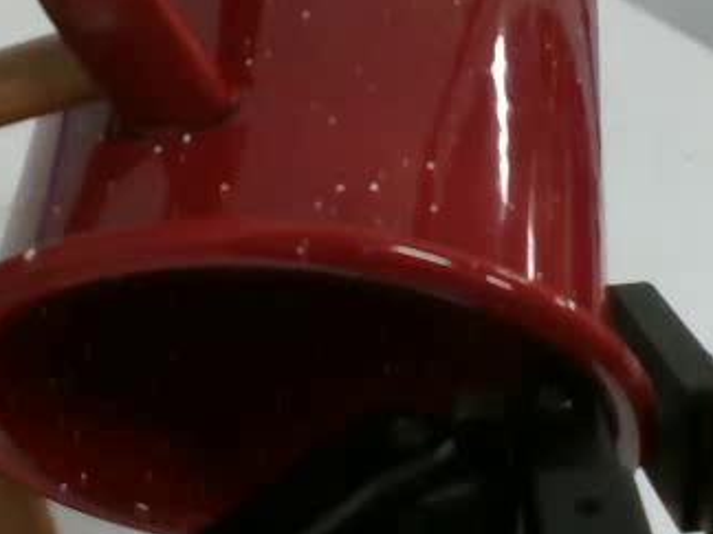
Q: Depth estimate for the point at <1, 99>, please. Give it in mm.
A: 151
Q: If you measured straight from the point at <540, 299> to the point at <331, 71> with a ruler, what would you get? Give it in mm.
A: 34
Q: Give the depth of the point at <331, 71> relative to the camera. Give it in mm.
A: 146
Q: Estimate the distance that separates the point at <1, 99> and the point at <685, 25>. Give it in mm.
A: 908
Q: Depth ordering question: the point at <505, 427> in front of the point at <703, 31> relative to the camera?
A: Yes
